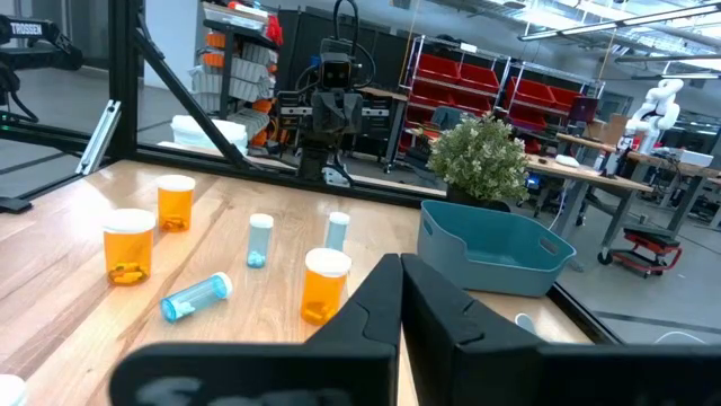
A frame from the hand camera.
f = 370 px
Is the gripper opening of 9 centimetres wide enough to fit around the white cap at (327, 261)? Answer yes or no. Yes.
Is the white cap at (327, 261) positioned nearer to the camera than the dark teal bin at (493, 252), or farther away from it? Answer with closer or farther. closer
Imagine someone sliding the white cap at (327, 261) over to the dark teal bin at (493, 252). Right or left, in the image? right
